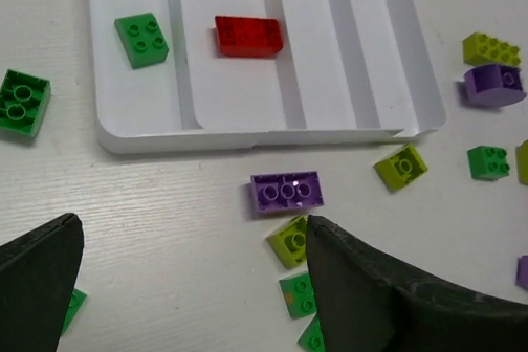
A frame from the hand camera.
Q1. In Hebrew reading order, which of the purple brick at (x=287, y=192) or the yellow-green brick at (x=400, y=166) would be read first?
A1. the yellow-green brick

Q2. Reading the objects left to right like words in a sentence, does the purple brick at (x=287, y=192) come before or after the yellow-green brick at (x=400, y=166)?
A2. before

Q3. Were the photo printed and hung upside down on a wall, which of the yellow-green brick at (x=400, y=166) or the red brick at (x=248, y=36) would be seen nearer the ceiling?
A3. the yellow-green brick

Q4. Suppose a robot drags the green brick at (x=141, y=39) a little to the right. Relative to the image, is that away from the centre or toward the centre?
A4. toward the centre

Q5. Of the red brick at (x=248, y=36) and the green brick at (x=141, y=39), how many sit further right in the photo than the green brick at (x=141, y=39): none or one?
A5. one

